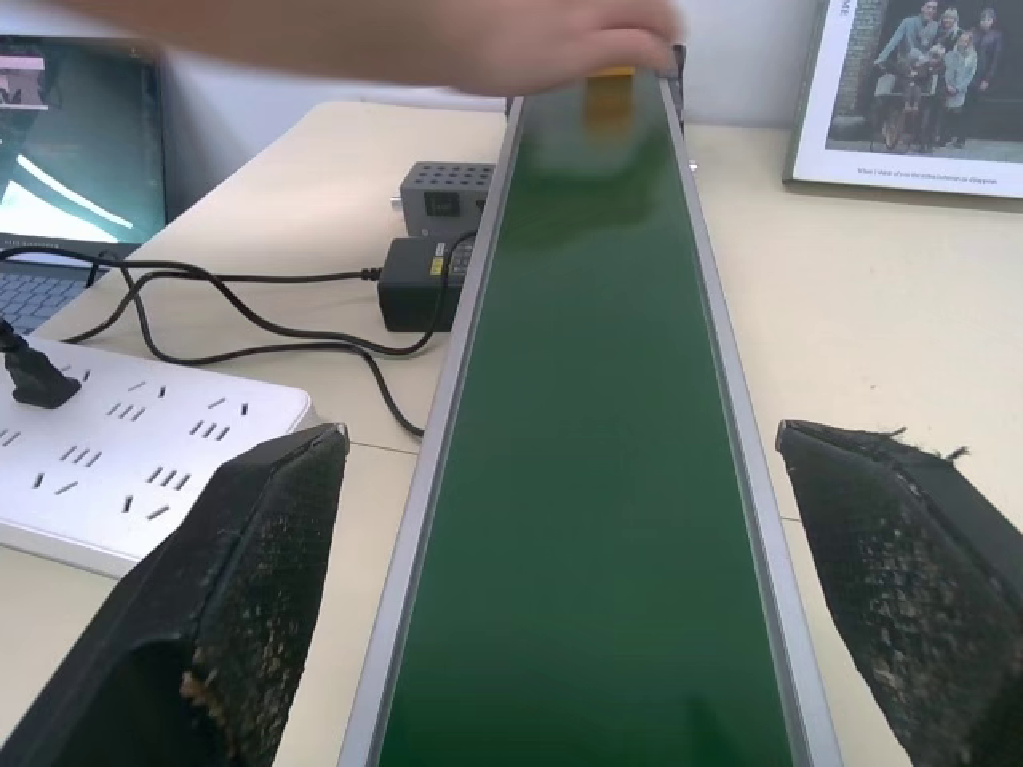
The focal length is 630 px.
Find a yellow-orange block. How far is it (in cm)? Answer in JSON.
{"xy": [608, 96], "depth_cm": 40.6}
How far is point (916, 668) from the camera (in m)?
0.07
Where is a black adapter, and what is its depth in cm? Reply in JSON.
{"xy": [419, 286], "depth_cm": 33.0}
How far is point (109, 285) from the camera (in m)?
0.40
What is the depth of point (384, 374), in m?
0.33
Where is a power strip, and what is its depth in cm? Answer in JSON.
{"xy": [146, 464], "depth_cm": 25.0}
